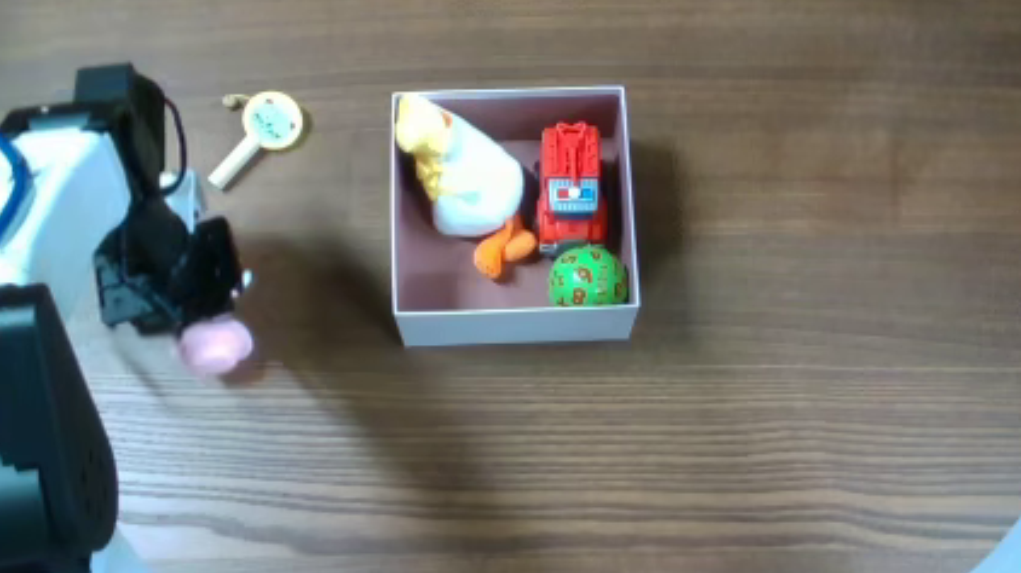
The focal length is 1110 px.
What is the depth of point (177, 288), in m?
0.792
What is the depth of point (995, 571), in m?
0.646
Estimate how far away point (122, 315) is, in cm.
80.0
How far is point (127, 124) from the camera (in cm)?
66.2
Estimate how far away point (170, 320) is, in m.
0.812
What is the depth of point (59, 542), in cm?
48.3
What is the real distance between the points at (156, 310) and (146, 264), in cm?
4.8
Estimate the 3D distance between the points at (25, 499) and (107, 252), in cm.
29.0
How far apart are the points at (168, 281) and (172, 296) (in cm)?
1.9
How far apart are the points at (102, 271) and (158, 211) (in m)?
0.113
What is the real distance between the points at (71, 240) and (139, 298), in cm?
24.0
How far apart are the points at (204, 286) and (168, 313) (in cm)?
3.3
